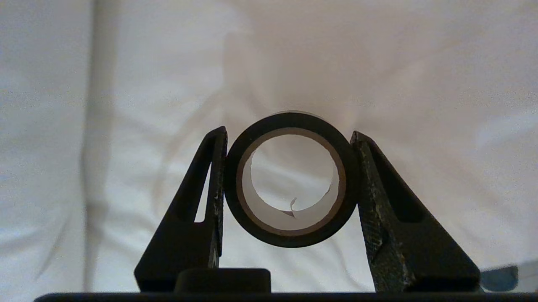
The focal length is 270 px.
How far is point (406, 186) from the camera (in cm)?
9.3
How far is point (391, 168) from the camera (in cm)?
10.0
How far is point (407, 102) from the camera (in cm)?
13.7
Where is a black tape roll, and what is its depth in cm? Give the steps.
Pixel: (290, 235)
Endpoints: (288, 247), (294, 112)
Size in pixels = √((294 − 288)² + (247 − 112)²) = 135 px
Physical size ≈ 5.8 cm
Distance = focal length × physical size / size in pixels = 270 × 5.8 / 135 = 11.6 cm
